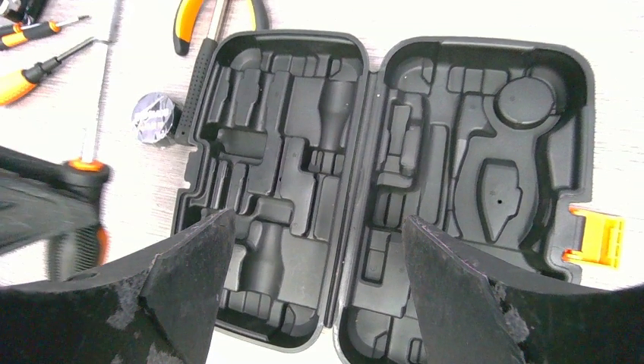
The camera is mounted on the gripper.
How much lateral travel brings the tool tip in line with the tool kit located at (443, 138)? Round it. Right: 4 in
With 5.4 in more along my pointing direction, would I still be short of the screwdriver located at (20, 81)? Return a boolean. True
left/right distance from the fingertips to the screwdriver located at (20, 81)
Round it. Left: 14 in
The tool kit located at (443, 138): how far in front of the fingers, along the direction the hand points? Round it. Around 4 in
